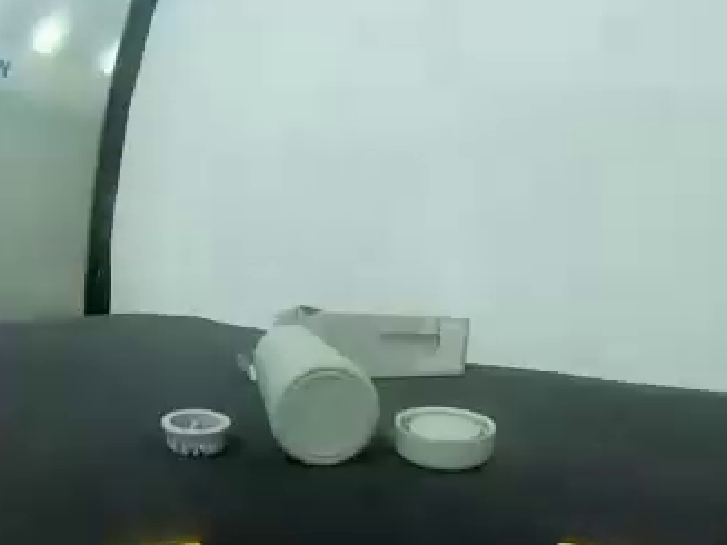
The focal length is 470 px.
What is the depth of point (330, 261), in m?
0.726
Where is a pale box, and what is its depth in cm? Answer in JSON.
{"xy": [394, 339], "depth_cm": 48.3}
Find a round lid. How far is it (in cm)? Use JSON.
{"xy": [445, 439], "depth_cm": 26.5}
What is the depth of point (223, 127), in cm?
80.1
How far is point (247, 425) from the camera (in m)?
0.304
